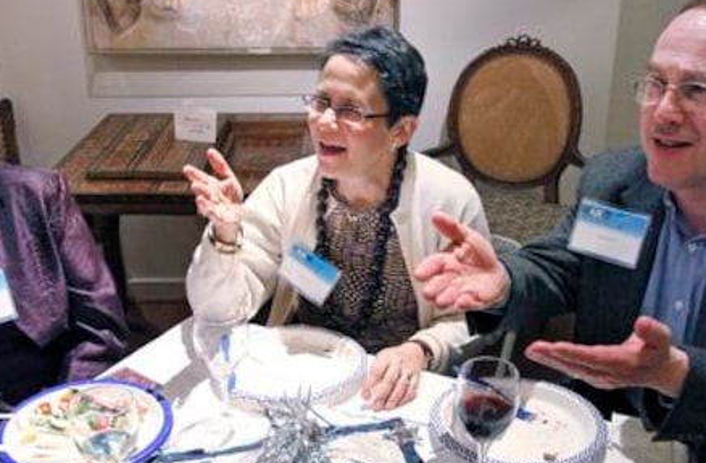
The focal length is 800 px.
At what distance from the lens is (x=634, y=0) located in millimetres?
3905

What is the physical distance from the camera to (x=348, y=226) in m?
2.06

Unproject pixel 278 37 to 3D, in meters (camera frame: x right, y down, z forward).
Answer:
(-0.33, -0.84, 3.57)

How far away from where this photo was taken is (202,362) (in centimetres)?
163

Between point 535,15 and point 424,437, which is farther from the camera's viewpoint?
point 535,15

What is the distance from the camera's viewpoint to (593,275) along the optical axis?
1853 millimetres

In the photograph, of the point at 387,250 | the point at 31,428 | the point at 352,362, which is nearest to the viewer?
the point at 31,428

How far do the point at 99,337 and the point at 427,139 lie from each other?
7.61ft

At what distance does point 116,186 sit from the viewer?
283 centimetres

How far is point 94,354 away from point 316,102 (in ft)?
2.64

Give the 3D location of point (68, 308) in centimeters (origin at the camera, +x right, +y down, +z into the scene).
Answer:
(-67, 18, 186)

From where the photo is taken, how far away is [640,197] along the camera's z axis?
1808 mm

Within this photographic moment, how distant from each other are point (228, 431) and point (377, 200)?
0.85m

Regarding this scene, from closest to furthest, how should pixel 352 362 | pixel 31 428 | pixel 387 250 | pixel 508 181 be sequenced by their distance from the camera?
pixel 31 428, pixel 352 362, pixel 387 250, pixel 508 181

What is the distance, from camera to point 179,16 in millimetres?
3546

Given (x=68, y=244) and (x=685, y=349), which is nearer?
(x=685, y=349)

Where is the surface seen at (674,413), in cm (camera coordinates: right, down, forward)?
(54, 30, 133)

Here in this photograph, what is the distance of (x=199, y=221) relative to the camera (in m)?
3.90

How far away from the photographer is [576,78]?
3.54 metres

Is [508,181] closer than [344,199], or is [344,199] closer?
[344,199]

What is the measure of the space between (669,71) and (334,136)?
751 millimetres

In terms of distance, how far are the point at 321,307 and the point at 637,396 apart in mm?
797

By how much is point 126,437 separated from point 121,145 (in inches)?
88.2
